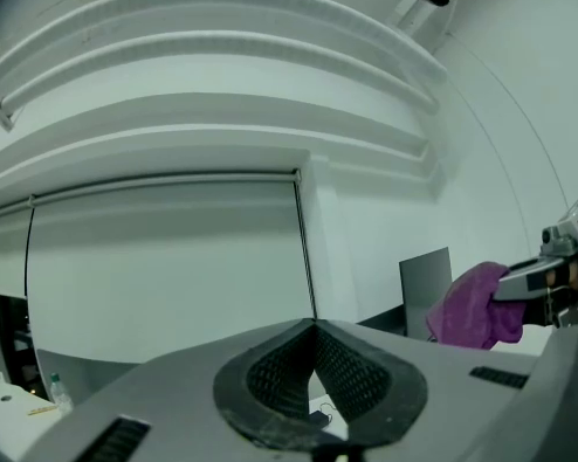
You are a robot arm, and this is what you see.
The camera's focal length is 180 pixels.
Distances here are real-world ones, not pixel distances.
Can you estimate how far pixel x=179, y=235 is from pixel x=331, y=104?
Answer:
It's about 1017mm.
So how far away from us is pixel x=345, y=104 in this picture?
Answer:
It's about 851mm away.
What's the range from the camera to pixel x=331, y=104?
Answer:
814mm or so.
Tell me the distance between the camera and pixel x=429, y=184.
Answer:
Close to 1074mm.
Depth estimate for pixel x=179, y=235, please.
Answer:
About 783mm from the camera.
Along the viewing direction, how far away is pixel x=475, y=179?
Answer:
Depth: 780mm.
